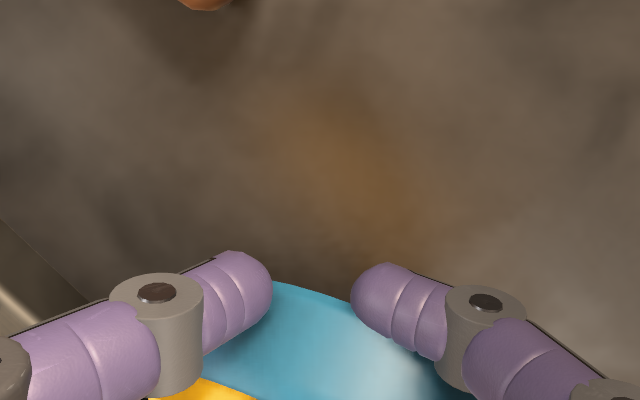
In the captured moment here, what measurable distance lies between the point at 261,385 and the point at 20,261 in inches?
3.84

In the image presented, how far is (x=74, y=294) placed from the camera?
0.610 feet

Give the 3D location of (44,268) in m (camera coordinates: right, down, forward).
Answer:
(-0.088, 0.022, 0.182)

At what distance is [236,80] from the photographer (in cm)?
18.3

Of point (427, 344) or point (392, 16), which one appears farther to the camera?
point (392, 16)

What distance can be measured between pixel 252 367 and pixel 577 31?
0.143 metres

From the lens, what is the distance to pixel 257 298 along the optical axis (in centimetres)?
12.1

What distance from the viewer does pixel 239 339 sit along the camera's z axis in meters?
0.130

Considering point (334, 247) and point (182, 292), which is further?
point (334, 247)

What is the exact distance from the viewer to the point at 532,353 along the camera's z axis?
0.326 feet

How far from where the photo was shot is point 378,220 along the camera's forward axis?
7.90 inches

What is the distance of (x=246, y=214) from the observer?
0.652 ft

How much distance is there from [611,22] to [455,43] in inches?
1.95

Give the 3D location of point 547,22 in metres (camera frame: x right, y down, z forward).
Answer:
(0.072, -0.056, 0.179)

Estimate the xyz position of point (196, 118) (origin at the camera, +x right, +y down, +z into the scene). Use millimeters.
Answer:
(-41, -27, 187)

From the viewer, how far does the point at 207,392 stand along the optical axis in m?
0.129

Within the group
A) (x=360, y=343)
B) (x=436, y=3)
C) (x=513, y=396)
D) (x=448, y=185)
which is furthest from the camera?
(x=448, y=185)

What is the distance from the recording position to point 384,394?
4.65 inches

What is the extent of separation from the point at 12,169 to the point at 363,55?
123 mm

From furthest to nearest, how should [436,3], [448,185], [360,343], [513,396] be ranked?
[448,185]
[436,3]
[360,343]
[513,396]

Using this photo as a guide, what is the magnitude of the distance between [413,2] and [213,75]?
0.067 meters

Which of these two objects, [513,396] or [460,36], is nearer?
[513,396]
